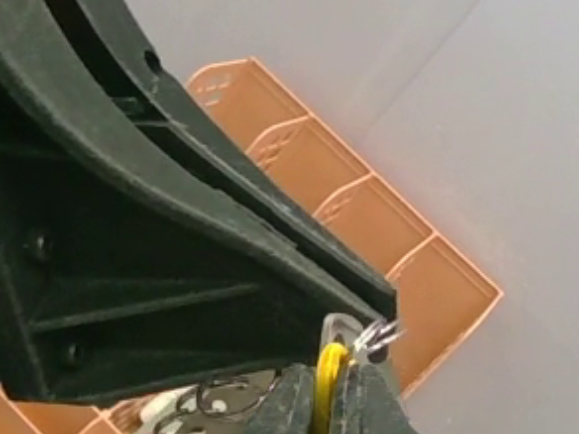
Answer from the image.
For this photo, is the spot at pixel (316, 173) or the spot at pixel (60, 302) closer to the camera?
The spot at pixel (60, 302).
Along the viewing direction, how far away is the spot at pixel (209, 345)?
About 185 millimetres.
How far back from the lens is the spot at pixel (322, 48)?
About 757 millimetres.
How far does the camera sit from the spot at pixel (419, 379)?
About 697 millimetres.
